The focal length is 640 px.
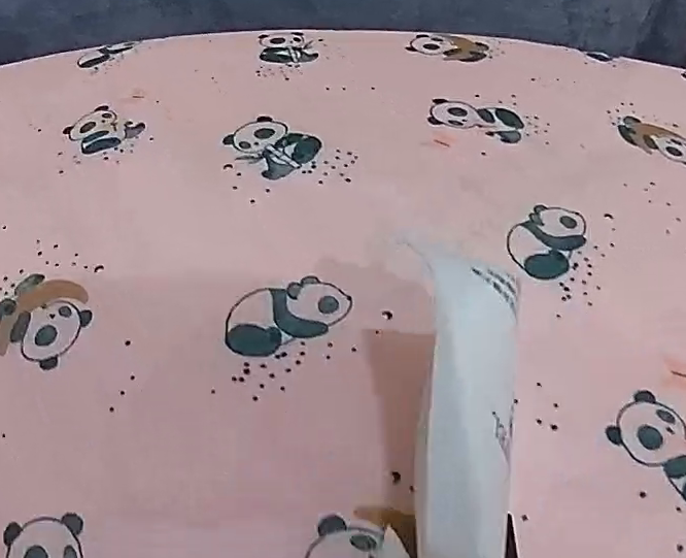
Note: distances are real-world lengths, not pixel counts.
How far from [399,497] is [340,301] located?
56 mm

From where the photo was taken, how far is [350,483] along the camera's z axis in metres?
0.13

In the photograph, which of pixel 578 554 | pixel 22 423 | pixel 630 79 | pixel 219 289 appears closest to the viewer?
pixel 578 554

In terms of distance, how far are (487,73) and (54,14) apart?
26.5 centimetres

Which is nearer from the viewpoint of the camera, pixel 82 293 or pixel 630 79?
pixel 82 293

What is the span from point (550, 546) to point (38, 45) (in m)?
0.37

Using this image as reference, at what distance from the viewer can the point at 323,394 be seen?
14.5cm

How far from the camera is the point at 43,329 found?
160 mm

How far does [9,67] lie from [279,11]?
17.5 centimetres

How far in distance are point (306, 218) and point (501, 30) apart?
34.2 centimetres

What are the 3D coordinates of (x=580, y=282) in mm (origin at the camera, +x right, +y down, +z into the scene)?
(67, 0, 171)

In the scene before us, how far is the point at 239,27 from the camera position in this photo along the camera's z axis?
1.227 feet

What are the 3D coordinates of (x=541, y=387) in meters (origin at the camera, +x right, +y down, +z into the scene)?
(0.048, 0.026, 0.147)

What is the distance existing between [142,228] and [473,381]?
0.13 meters

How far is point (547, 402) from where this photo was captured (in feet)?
0.47

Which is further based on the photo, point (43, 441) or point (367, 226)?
point (367, 226)

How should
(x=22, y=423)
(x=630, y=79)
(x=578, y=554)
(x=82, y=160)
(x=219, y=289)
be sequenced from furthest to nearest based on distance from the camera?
(x=630, y=79) > (x=82, y=160) > (x=219, y=289) > (x=22, y=423) > (x=578, y=554)

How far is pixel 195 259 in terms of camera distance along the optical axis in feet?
0.58

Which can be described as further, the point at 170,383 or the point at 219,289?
the point at 219,289

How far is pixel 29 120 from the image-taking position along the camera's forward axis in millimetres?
235

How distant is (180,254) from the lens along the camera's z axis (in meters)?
0.18

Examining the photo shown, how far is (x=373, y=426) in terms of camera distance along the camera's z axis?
13.9 centimetres

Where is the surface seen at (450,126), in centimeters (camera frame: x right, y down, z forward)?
(3.7, -5.5, 22.0)
